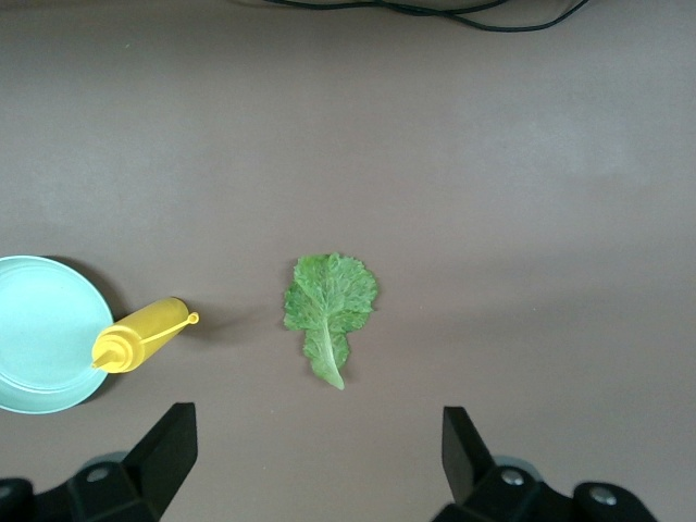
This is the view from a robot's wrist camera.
(1) Estimate depth: the surface at column 115, row 116. No need to be exact.
Solution: 0.50 m
(2) Which is nearer to the camera, would you say: the surface at column 479, row 106 or the surface at column 164, row 481?
Solution: the surface at column 164, row 481
(3) Depth to the surface at column 517, row 146, please. No need to be exact.
Solution: 0.54 m
(4) Find the distance between the surface at column 324, row 220 and the camera. No need to be exact.
Solution: 0.54 m
(5) What's the depth of the surface at column 212, row 64 in this frame? No need to be exact.
Solution: 0.50 m
(6) Find the distance between the surface at column 422, row 62 and the camera. No need to be exact.
Solution: 0.52 m
(7) How far is the surface at column 212, row 64 away from the surface at column 324, row 220? No need to be exact.
Solution: 0.23 m
